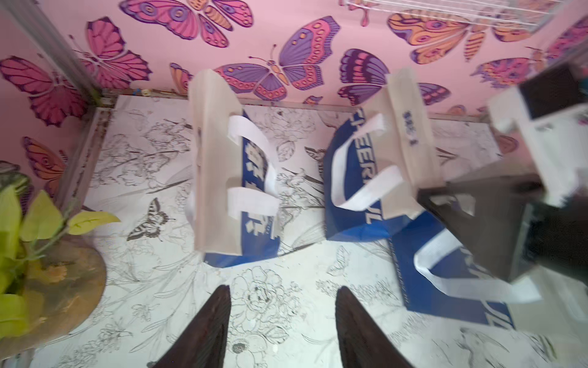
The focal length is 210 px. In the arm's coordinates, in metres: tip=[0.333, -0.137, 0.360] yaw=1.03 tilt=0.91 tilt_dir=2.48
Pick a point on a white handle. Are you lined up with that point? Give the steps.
White handle: pixel (384, 182)
Where the gripper would land, going straight down: (256, 286)
Gap right in the image ≈ 0.166 m
Gap up in the image ≈ 0.128 m
Image right, in the arm's axes = (cos(yaw), sin(yaw)) = (cos(1.03), sin(1.03)) = (0.515, 0.857)
Image up, in the arm's axes = (-sin(yaw), cos(yaw)) = (-0.857, 0.515)
Move = gap right × image right + gap up × image up = 0.166 × (0.515, 0.857) + 0.128 × (-0.857, 0.515) = (-0.024, 0.208) m
Goal = tip + move = (0.333, -0.137) + (-0.024, 0.208) = (0.309, 0.071) m
Length of the move = √((-0.024)² + 0.208²) = 0.209 m
Lined up (within 0.02 m)? 0.209 ≥ 0.02, so no
